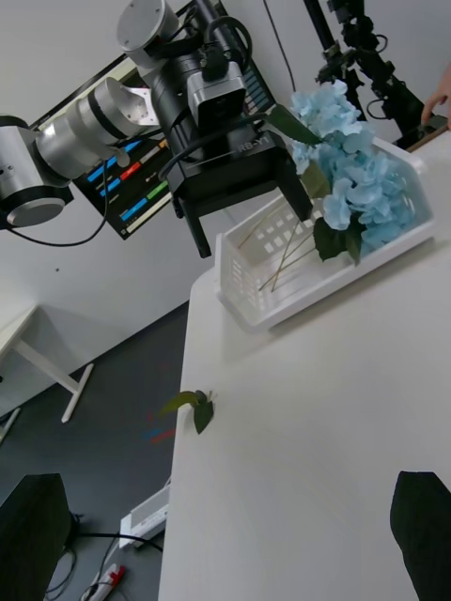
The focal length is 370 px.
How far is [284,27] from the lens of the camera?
1.829 meters

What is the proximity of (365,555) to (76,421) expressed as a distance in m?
2.589

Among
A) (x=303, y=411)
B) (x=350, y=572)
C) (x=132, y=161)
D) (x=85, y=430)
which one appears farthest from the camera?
(x=85, y=430)

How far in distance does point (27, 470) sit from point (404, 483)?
117.45 inches

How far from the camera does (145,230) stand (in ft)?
8.117

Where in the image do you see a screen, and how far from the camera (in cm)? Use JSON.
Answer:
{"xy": [132, 188], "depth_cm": 178.9}

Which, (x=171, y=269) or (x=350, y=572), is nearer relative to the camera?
(x=350, y=572)

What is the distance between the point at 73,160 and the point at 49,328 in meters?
2.795

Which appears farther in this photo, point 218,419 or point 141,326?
point 141,326

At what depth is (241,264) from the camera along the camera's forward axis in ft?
2.619

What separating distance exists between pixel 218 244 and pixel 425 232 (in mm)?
388

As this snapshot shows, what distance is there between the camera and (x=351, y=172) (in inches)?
21.54

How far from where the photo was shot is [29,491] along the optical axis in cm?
9.0

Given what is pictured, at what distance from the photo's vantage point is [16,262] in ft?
8.625

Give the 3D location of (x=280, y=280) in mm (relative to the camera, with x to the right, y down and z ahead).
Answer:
(119, -43, 736)

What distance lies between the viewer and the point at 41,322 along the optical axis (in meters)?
2.945

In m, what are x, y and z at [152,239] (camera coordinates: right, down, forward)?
(-0.462, -0.421, 2.515)

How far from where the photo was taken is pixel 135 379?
246.4 cm

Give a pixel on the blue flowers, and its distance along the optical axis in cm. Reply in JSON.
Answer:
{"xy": [351, 160], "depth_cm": 55.5}
